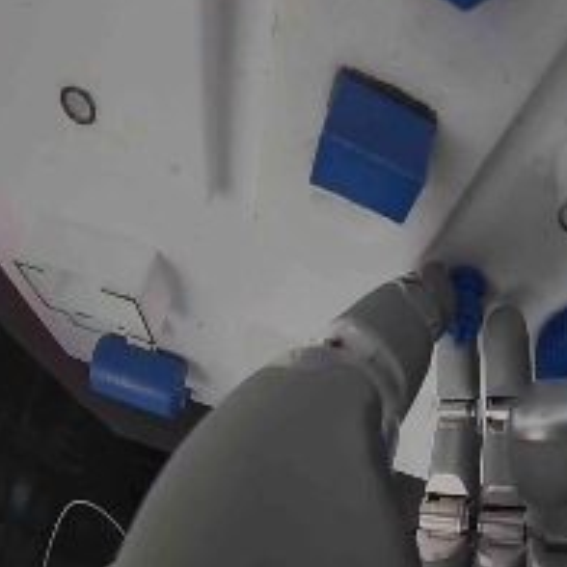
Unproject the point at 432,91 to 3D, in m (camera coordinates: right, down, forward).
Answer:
(0.028, -0.033, 0.075)

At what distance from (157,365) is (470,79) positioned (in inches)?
8.77

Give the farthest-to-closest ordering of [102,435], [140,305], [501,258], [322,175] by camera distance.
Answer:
[102,435]
[140,305]
[501,258]
[322,175]

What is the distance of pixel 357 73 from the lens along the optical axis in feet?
0.259

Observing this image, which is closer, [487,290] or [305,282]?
[487,290]

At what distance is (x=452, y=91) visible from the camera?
73mm

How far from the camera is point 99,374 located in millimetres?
242

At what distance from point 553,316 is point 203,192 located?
12.0 centimetres

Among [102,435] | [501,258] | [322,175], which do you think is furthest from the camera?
[102,435]

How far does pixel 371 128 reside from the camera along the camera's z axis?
75 millimetres

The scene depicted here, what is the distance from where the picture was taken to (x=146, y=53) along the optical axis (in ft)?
0.298

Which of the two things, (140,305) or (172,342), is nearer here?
(140,305)

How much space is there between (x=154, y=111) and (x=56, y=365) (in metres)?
0.389

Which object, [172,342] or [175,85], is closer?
[175,85]

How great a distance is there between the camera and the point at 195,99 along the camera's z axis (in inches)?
3.85

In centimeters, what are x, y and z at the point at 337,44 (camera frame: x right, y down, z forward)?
(0.9, -3.9, 7.6)

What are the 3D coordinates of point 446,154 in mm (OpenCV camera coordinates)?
(35, -25, 84)

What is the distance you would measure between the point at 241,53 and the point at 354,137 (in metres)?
0.039

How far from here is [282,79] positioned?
3.37 inches

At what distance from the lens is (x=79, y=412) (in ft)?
4.197

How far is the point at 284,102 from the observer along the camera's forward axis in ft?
0.294

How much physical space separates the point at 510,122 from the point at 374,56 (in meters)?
0.030

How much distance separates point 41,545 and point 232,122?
1.379 metres
